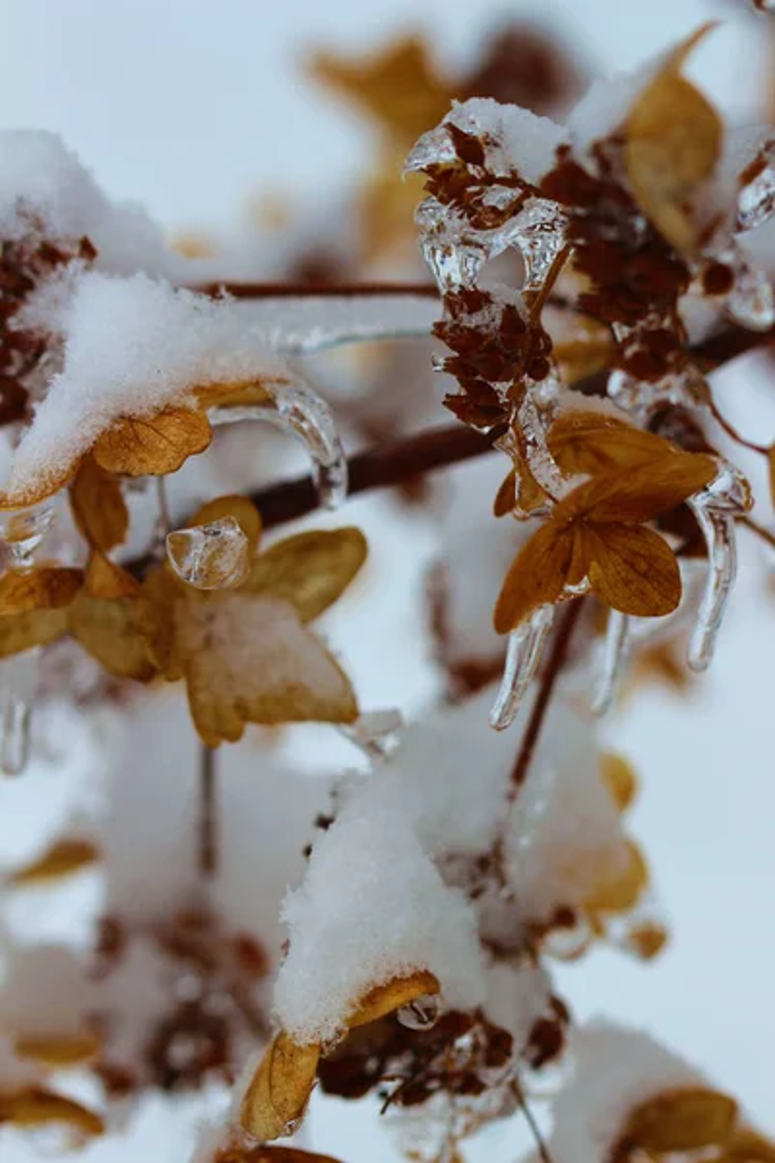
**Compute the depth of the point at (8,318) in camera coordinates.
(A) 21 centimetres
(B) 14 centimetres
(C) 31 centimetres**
A

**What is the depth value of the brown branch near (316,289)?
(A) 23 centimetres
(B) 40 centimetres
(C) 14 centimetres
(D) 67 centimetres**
A

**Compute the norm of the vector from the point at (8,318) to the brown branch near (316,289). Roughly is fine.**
4 centimetres

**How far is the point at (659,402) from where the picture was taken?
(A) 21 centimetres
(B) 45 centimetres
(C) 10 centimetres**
A

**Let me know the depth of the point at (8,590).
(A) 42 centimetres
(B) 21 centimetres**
B

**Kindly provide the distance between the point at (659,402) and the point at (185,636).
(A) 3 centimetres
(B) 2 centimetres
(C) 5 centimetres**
C

